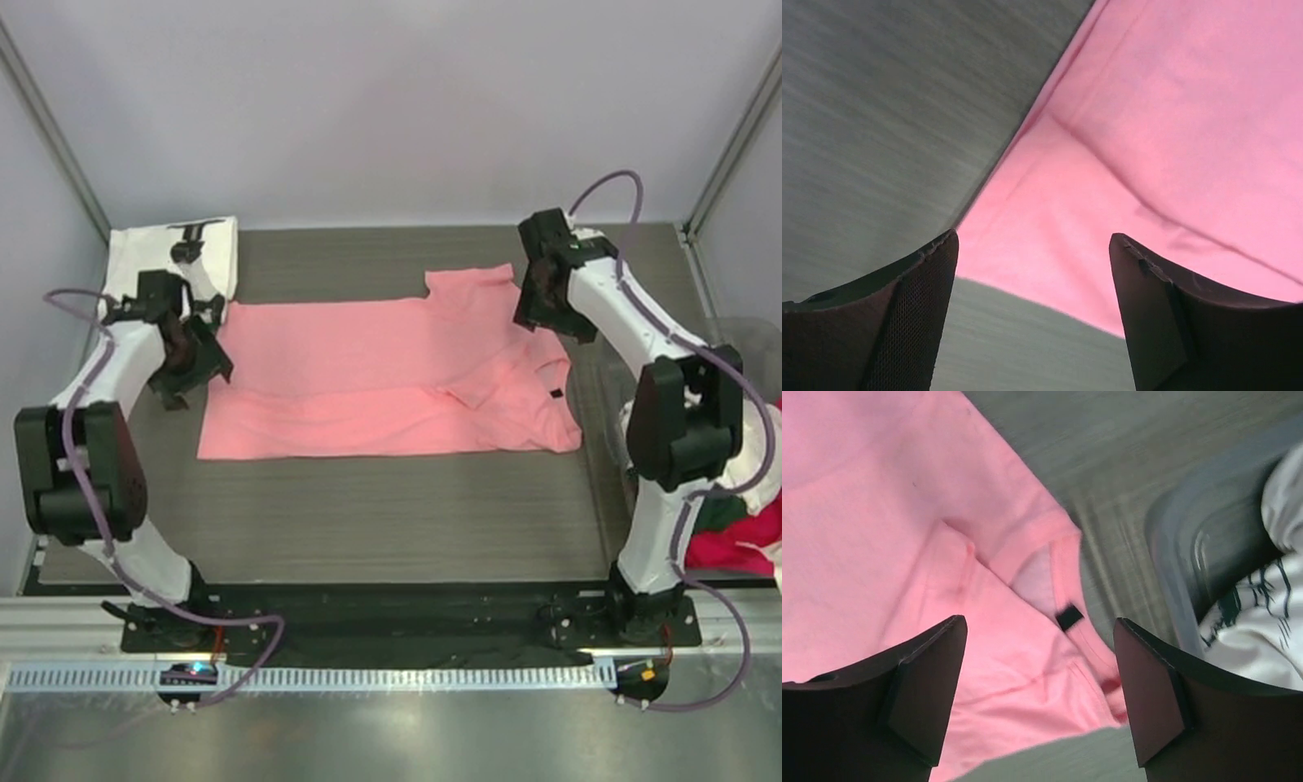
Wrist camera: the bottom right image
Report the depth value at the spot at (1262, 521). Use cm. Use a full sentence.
The distance from the camera to the spot at (1262, 521) is 25.4 centimeters.

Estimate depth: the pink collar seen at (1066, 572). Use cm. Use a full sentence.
The distance from the camera to the pink collar seen at (1066, 572) is 25.1 centimeters.

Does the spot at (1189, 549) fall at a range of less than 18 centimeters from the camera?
no

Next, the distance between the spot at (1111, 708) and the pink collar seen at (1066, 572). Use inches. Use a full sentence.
The estimated distance from the pink collar seen at (1066, 572) to the spot at (1111, 708) is 5.6 inches.

